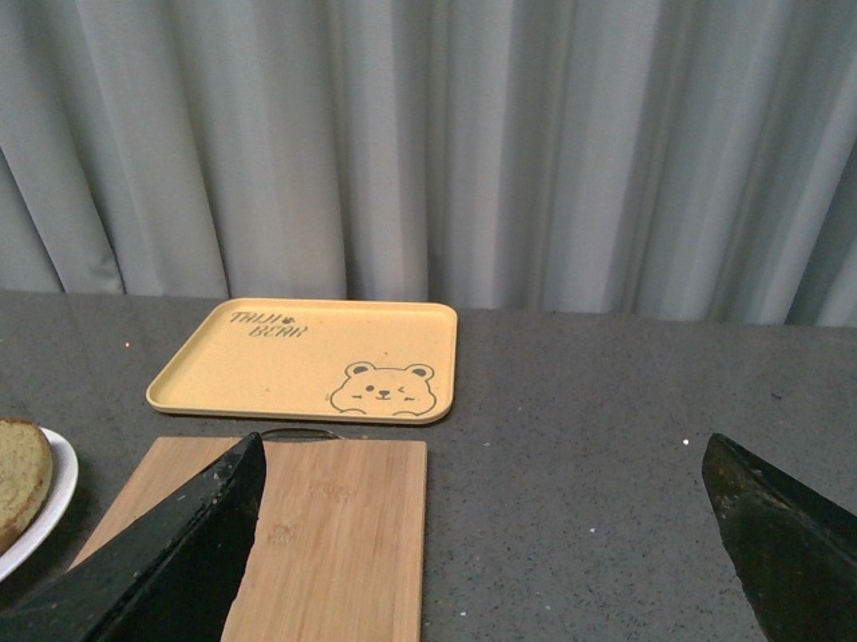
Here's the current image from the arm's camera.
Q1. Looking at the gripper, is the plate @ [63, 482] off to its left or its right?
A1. That's left.

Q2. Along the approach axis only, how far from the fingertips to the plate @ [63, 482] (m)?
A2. Around 0.215 m forward.

